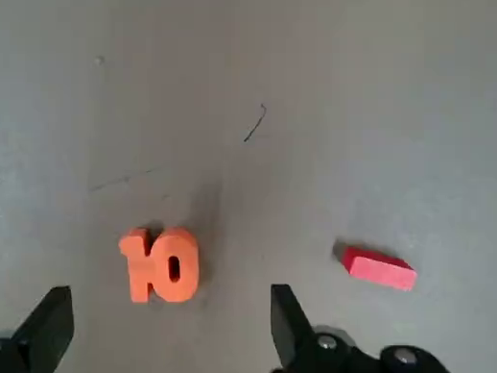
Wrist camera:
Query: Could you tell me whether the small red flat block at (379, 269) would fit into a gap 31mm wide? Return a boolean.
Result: true
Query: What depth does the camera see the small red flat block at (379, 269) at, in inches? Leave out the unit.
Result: 7.2
